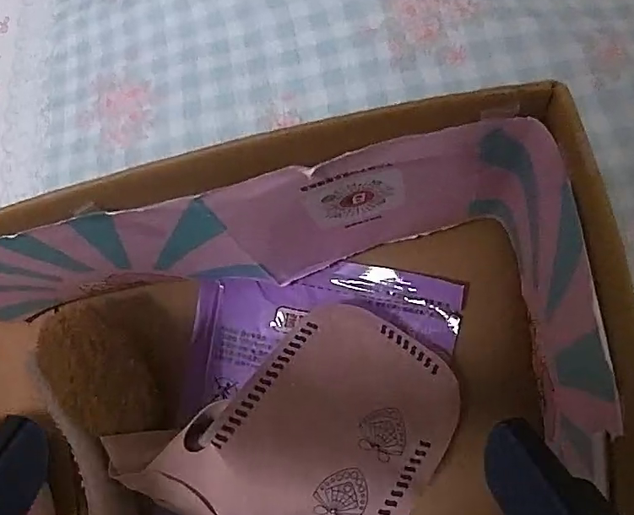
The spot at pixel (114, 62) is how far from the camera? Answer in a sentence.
The estimated depth of the spot at pixel (114, 62) from the camera is 271 mm.
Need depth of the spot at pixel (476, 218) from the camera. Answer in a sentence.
The estimated depth of the spot at pixel (476, 218) from the camera is 193 mm.
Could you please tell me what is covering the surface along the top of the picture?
A checked floral cloth
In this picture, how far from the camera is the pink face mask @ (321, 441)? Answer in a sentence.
From the lens, the pink face mask @ (321, 441) is about 169 mm away.
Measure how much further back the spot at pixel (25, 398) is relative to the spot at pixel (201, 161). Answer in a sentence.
Seen from the camera, the spot at pixel (25, 398) lies further off than the spot at pixel (201, 161) by about 101 mm.
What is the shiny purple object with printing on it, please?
A plastic packet
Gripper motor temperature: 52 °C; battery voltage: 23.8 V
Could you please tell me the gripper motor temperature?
52 °C
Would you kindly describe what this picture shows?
An open cardboard box with a pink and teal lining sits on a checked floral cloth and holds a pink patterned item, a shiny purple packet and something brown and fuzzy.
